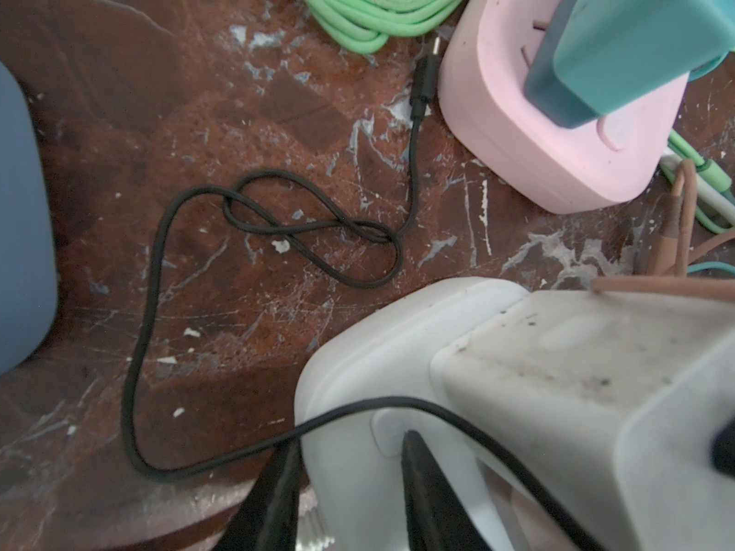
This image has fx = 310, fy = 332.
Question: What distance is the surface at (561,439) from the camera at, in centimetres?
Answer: about 5.7 centimetres

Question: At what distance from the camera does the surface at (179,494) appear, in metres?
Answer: about 0.104 metres

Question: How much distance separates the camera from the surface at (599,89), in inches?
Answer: about 3.8 inches

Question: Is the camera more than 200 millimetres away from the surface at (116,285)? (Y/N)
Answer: N

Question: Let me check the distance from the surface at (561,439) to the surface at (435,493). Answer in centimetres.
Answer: about 2.9 centimetres

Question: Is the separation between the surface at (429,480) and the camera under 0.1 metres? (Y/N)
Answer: Y

